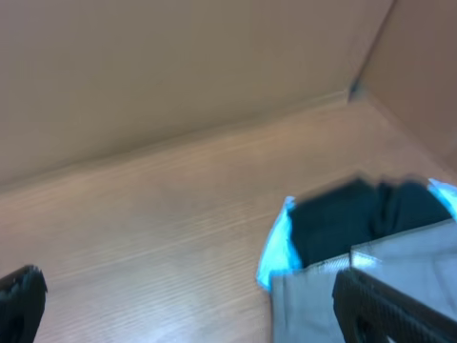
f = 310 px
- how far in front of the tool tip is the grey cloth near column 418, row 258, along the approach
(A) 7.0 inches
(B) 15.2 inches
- A
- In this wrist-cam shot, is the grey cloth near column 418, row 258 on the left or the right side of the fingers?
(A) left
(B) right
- B
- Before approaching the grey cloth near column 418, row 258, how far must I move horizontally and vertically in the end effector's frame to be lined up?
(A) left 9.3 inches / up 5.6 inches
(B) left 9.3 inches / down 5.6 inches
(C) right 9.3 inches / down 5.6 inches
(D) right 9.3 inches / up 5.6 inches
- C
